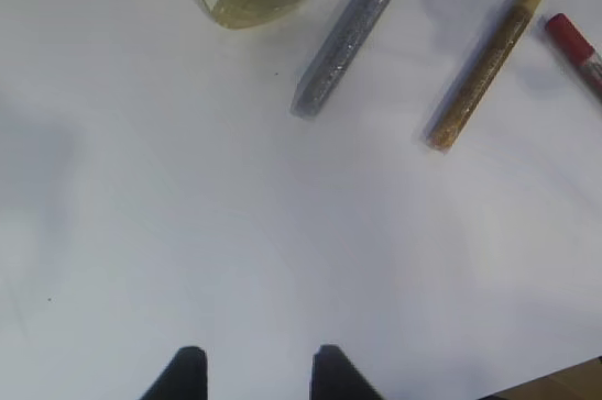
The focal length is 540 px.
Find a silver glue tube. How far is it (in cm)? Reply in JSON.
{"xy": [349, 34], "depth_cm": 30.7}
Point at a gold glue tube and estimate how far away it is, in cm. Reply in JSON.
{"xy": [497, 50], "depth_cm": 33.2}
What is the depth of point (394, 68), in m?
0.322
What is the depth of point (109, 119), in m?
0.285
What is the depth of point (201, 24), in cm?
29.3
